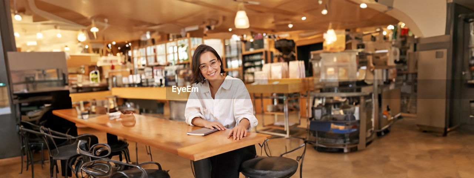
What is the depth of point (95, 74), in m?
4.66
